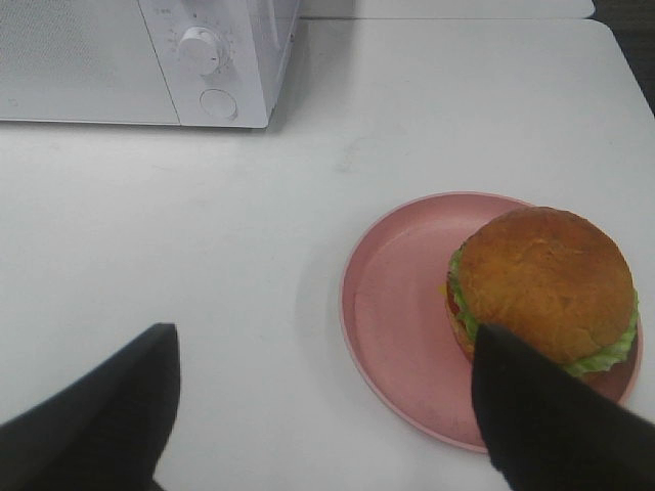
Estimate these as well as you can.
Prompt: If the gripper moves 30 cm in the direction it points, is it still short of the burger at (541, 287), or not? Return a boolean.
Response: False

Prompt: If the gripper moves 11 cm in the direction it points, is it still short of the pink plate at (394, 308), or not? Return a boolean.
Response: True

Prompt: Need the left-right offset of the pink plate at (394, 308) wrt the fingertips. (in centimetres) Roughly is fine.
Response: Something like 6 cm right.

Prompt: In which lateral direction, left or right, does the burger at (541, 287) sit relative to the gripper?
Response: The burger at (541, 287)? right.

